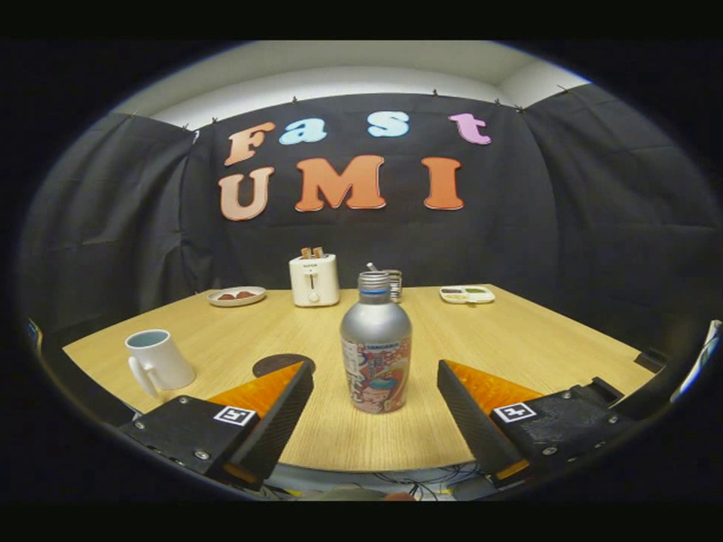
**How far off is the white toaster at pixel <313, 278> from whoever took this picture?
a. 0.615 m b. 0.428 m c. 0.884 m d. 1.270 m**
a

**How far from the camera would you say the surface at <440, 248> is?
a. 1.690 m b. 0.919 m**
b

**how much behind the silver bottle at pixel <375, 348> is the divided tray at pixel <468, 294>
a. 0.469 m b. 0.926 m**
a

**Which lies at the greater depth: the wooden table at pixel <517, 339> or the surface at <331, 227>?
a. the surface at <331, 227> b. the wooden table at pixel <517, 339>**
a

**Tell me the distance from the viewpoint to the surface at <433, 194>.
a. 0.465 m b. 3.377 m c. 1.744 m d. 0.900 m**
d

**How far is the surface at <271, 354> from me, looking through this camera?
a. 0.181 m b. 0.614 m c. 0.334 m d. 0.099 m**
c

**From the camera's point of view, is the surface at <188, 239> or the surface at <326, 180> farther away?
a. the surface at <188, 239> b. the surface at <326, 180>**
a

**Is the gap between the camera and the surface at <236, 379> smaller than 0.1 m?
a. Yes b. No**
b

